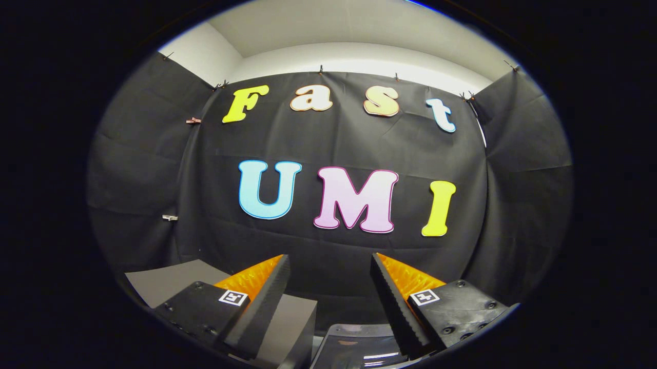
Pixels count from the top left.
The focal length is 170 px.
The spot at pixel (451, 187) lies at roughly 72.3 cm from the camera.
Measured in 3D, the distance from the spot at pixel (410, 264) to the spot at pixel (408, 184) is 45.7 cm.
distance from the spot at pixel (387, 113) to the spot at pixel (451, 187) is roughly 56.4 cm
